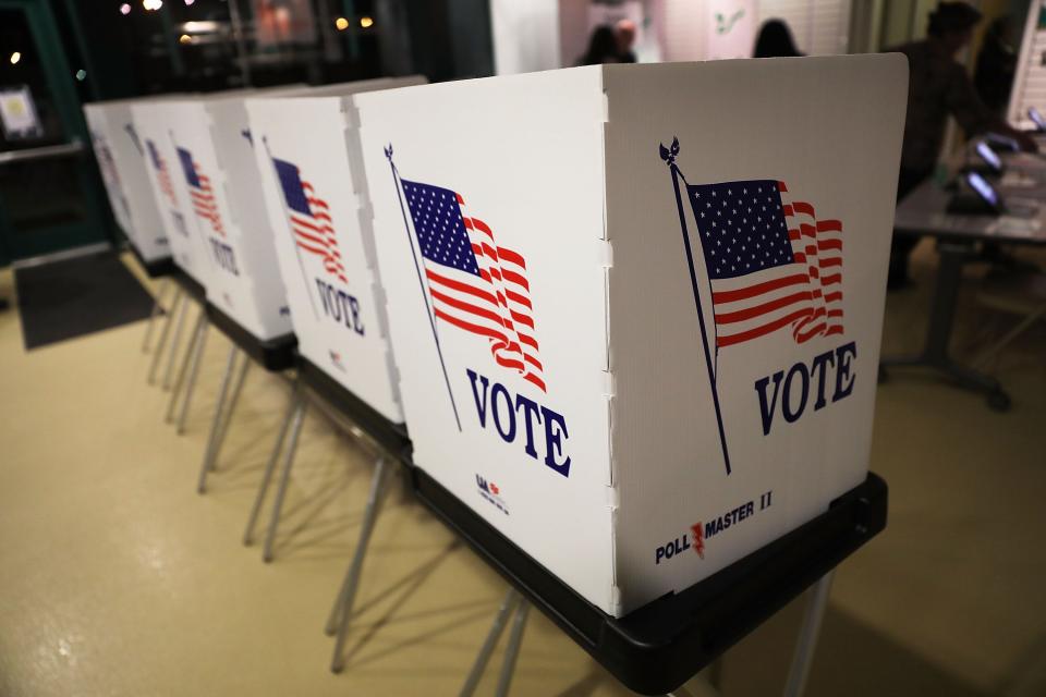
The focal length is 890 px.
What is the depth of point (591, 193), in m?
1.101
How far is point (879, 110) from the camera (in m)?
1.269
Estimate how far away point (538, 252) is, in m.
1.182
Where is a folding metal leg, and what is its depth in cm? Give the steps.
Pixel: (355, 570)
Edge pixels: (331, 670), (384, 459)
Apparent size = √((384 − 331)² + (670 − 459)²) = 218 px
Actual size ≈ 50.1 cm
Distance from the camera = focal length × actual size / apparent size = 890 × 50.1 / 218 = 204.5 cm
